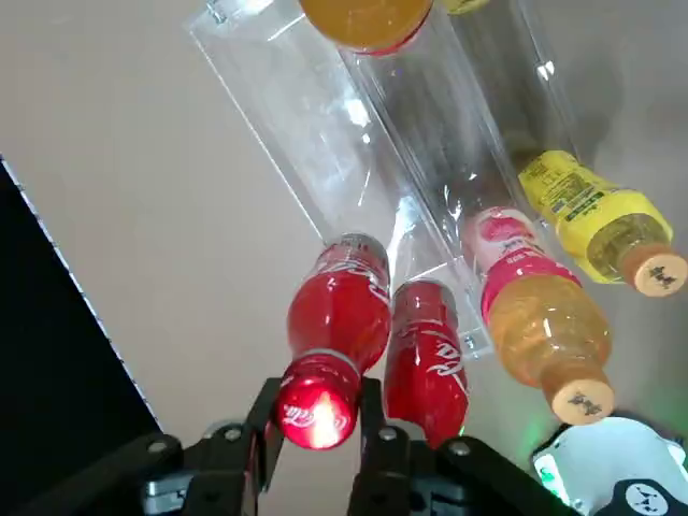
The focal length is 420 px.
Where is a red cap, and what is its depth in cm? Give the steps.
Position in the image: (320, 382)
Endpoints: (312, 449), (323, 349)
Apparent size = sqrt((323 - 312)**2 + (449 - 349)**2) = 101 px
True size ~ 3.2 cm
Depth = focal length * true size / apparent size = 420 * 3.2 / 101 = 13.3 cm
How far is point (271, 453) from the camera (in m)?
0.12
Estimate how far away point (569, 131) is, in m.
0.42
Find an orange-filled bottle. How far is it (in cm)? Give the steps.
Position in the image: (548, 328)
Endpoints: (497, 348), (580, 286)
Apparent size = sqrt((580 - 497)**2 + (348 - 286)**2) = 104 px
True size ~ 6.3 cm
Depth = focal length * true size / apparent size = 420 * 6.3 / 104 = 25.4 cm
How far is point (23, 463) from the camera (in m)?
0.52
